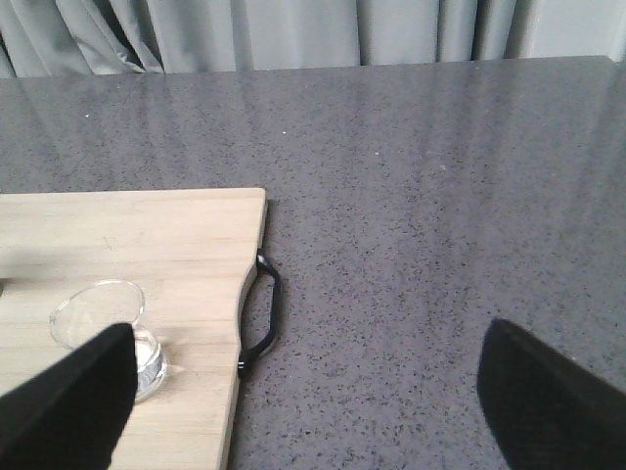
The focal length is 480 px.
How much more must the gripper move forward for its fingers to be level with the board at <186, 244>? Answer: That'd be 26.9 cm.
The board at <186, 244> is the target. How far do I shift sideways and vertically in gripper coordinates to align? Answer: Go 10.5 cm to the left and 8.4 cm down.
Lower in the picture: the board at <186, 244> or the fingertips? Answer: In the picture, the fingertips appear lower than the board at <186, 244>.
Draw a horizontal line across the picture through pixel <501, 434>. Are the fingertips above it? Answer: Yes.
